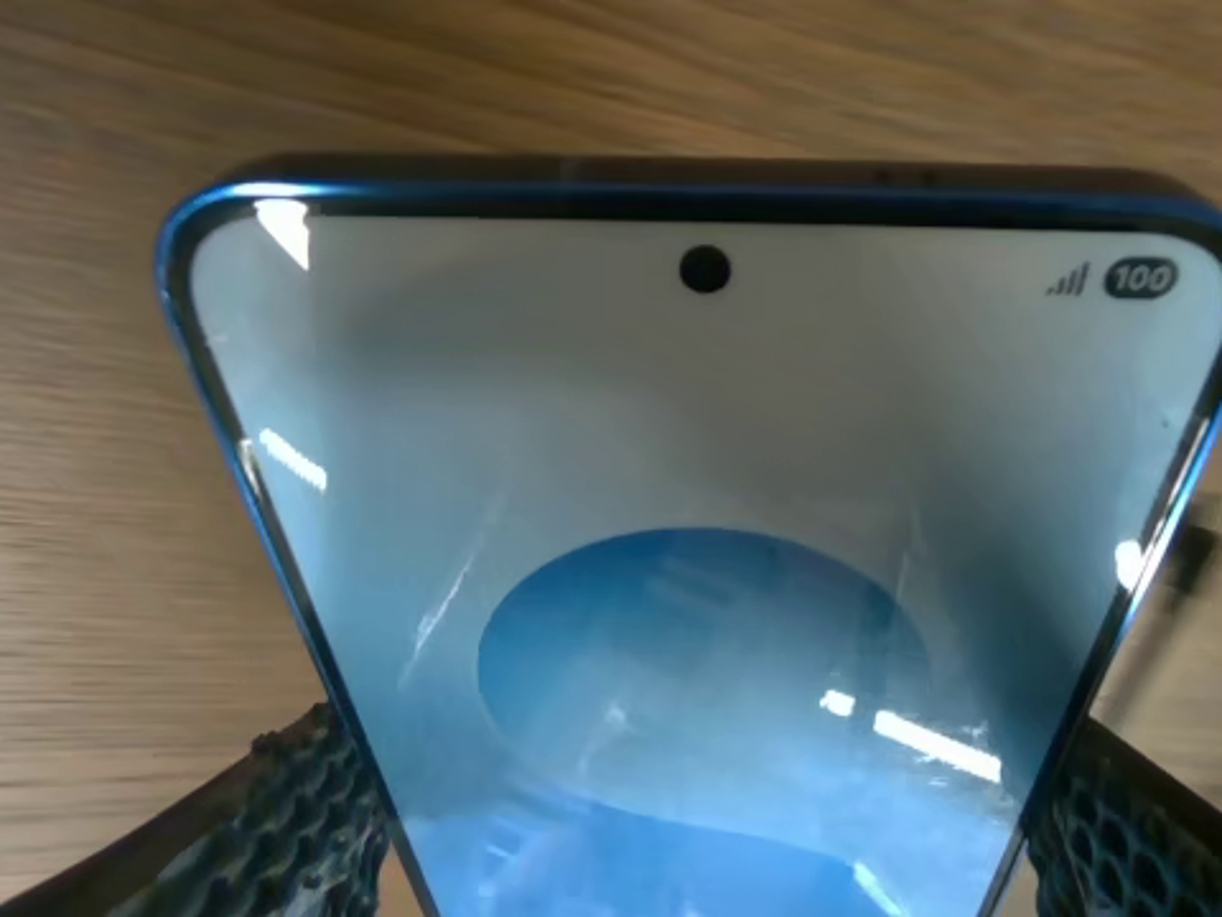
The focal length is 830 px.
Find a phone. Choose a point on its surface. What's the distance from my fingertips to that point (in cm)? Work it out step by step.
Where the fingertips would meet: at (717, 752), depth ≈ 9.5 cm
Phone: at (719, 441), depth ≈ 6.5 cm
Forward = object depth − fingertip depth = 6.5 − 9.5 = -3.0 cm
Right of the fingertips ≈ 0.0 cm
Down from the fingertips ≈ -3.5 cm
Total distance = √(forward² + right² + down²) = √((-3.0)² + 0.0² + (-3.5)²) = 4.6 cm
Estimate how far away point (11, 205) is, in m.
0.128
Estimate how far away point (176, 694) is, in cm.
17.5
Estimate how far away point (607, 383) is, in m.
0.063
